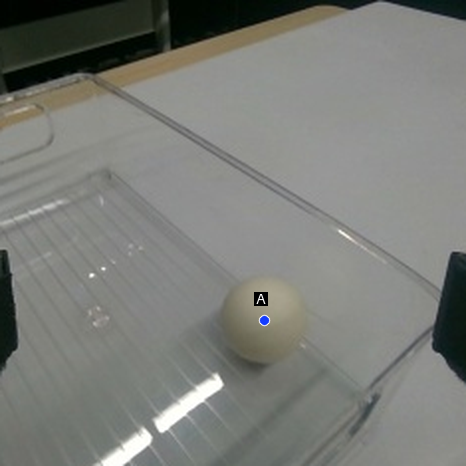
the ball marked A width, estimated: 0.040 metres
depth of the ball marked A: 0.190 metres
